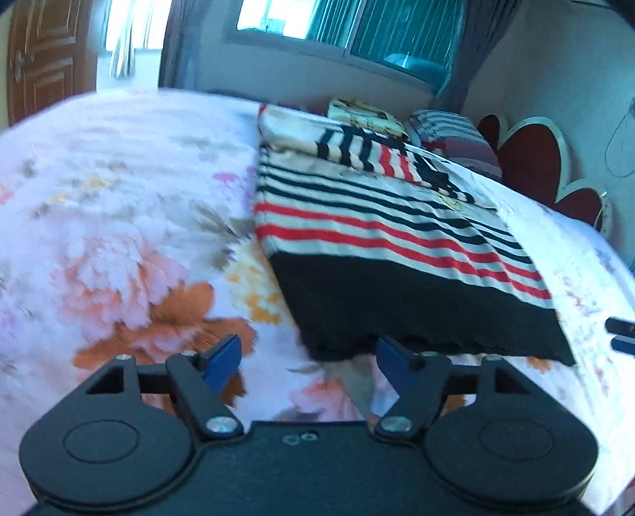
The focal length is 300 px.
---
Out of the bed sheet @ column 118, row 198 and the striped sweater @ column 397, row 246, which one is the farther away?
striped sweater

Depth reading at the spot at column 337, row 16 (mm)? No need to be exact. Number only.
1544

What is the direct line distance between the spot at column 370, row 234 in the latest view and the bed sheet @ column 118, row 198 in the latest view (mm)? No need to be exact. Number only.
267

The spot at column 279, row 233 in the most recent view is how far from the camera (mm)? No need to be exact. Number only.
264

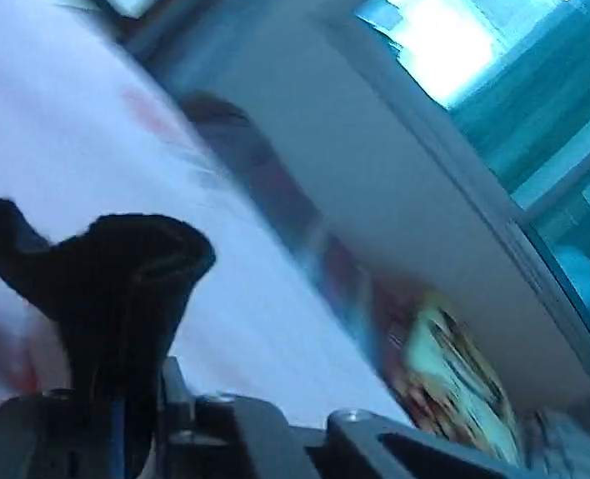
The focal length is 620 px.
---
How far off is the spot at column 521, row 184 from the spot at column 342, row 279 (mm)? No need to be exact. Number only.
765

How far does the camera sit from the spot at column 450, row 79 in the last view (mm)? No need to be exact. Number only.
1965

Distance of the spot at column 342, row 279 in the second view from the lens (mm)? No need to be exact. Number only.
1680

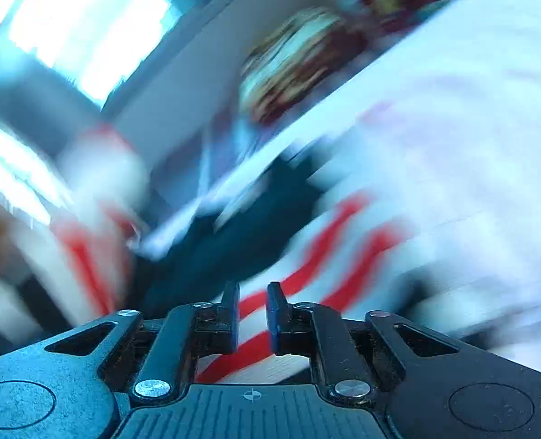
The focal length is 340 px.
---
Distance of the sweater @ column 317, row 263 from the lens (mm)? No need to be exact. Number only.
212

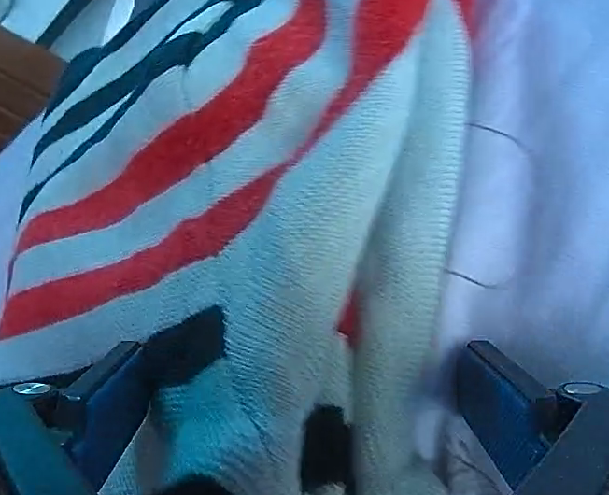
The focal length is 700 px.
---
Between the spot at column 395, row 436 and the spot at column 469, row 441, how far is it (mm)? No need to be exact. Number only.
18

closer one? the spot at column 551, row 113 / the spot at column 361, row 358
spot at column 361, row 358

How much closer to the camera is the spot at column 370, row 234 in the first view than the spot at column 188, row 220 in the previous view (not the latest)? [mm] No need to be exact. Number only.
82

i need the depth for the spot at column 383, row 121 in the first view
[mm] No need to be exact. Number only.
1465

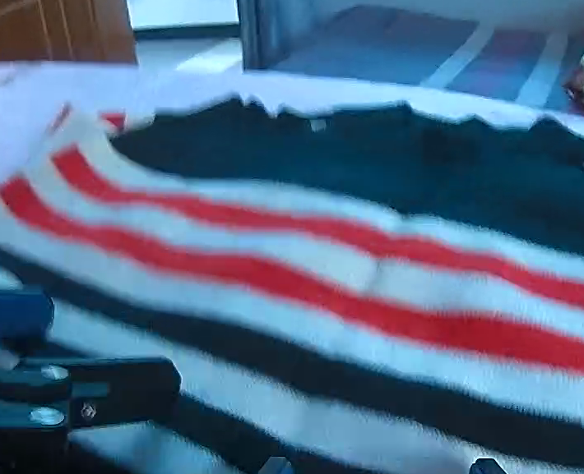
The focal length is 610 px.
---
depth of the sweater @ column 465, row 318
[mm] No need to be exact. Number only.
202

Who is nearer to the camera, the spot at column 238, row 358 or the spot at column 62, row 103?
spot at column 238, row 358

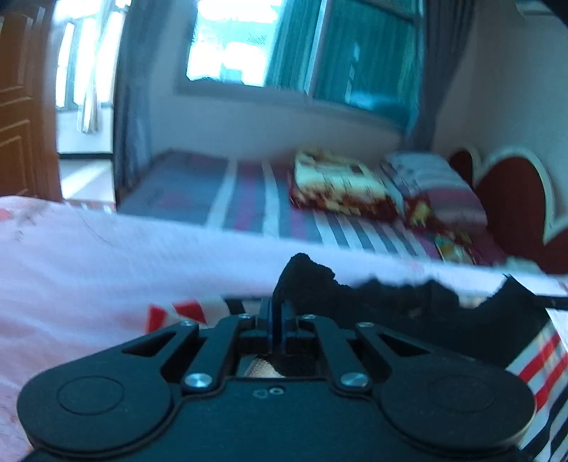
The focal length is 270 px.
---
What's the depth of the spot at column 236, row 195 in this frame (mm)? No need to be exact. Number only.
1150

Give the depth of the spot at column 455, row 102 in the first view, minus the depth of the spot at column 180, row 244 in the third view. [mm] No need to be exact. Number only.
1432

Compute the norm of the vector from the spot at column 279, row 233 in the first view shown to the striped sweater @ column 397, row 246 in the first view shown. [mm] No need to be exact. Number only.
128

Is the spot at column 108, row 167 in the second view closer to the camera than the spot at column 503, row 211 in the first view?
yep

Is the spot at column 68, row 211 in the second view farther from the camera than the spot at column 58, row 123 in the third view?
nope

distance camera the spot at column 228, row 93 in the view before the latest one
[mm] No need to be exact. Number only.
482

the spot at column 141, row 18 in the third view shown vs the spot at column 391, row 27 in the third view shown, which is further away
spot at column 141, row 18 in the third view shown

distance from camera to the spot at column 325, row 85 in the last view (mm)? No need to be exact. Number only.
1563

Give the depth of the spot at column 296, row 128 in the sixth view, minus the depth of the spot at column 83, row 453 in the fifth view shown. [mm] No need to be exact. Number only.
1391

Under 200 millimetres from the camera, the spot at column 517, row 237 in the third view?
yep

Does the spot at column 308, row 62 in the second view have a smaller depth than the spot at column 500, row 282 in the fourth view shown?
nope

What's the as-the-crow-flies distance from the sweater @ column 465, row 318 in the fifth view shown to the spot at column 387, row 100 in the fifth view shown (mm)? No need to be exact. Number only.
256

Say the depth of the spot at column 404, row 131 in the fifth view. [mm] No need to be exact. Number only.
364

